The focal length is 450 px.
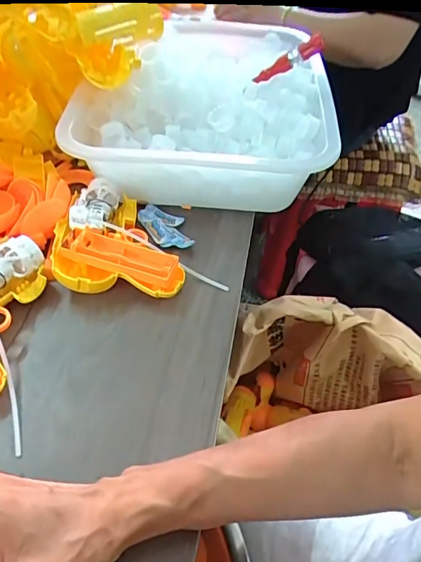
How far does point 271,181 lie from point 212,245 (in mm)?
90

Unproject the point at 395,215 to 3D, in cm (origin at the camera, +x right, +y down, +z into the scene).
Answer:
(39.0, -13.9, 94.9)

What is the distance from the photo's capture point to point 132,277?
16.68 inches

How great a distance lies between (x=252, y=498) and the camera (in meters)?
0.292

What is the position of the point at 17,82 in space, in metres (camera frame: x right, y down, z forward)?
(-0.231, -0.239, 0.540)

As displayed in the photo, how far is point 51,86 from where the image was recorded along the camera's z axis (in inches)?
20.97

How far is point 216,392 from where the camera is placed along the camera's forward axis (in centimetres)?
38.3

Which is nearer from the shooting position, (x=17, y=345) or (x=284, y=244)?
(x=17, y=345)

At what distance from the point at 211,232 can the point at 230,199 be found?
4.3 cm

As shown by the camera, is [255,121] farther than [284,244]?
No

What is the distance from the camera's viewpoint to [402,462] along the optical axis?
314 mm

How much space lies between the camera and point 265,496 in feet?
0.967

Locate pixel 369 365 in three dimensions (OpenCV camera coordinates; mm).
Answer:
(242, 128, 685)

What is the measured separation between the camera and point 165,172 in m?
0.460

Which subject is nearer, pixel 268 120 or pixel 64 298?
pixel 64 298

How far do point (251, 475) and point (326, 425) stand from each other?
67 mm

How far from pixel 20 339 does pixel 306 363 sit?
459 millimetres

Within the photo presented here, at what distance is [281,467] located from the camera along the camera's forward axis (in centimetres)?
29.8

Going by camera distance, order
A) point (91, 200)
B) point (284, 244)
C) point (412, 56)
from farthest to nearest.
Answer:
point (284, 244)
point (412, 56)
point (91, 200)

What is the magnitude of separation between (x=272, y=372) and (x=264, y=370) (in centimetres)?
1.7

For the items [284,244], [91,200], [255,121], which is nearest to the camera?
[91,200]

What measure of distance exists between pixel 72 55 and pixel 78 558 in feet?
1.642

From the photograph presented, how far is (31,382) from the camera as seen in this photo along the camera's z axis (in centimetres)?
37.6
